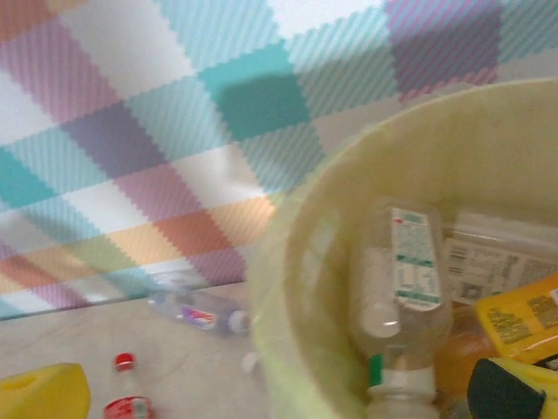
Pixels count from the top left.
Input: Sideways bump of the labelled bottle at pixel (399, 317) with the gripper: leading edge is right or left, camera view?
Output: Right
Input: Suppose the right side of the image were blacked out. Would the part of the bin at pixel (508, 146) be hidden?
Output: Yes
